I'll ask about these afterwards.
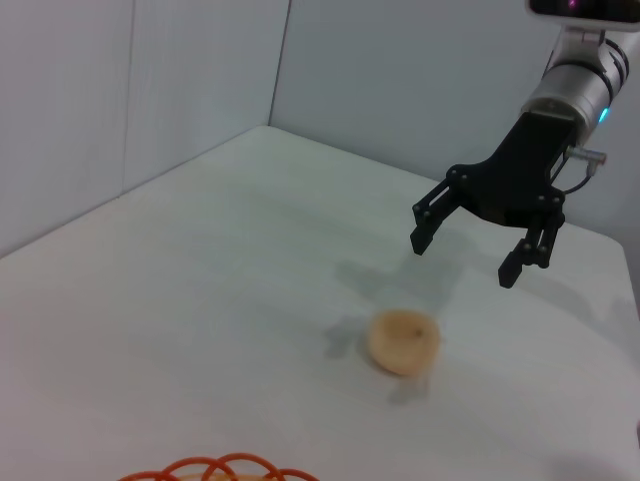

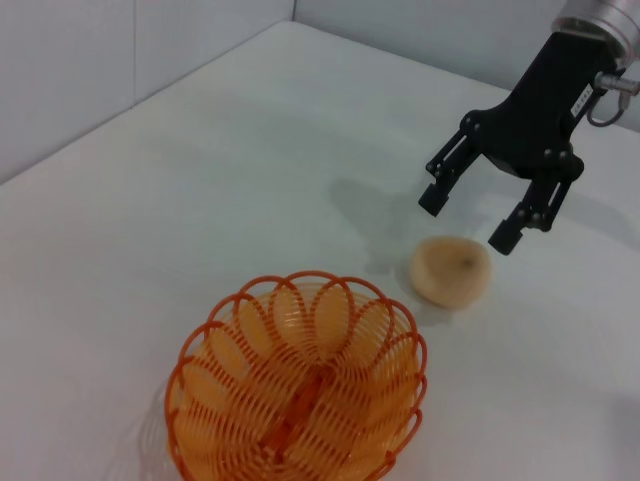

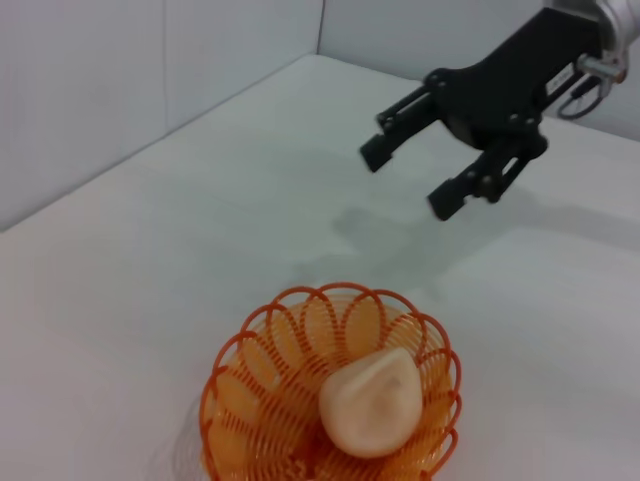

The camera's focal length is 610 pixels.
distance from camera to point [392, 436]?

35.3 centimetres

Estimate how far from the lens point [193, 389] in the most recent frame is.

38.4 centimetres

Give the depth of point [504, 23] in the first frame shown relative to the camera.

84.9 centimetres

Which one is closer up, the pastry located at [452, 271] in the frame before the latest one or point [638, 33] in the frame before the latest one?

point [638, 33] in the frame before the latest one

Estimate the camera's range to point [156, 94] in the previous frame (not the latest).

66.3 centimetres

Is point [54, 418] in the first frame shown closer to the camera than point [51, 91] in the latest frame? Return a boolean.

true

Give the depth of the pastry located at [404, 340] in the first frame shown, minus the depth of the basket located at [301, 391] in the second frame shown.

15.3 centimetres

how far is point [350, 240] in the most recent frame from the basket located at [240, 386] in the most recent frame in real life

20.5 centimetres

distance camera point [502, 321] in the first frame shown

64.3 centimetres

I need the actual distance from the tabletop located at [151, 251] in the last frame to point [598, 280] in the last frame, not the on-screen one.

39.6 centimetres

